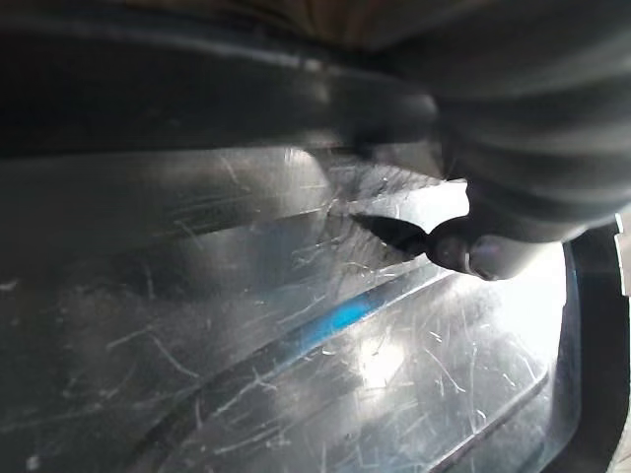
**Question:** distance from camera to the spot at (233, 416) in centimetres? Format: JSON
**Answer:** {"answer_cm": 7.1}

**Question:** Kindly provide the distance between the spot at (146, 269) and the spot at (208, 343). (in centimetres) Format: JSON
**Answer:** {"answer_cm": 2.1}

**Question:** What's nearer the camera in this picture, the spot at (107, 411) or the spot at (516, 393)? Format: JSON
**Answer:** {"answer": "spot at (107, 411)"}

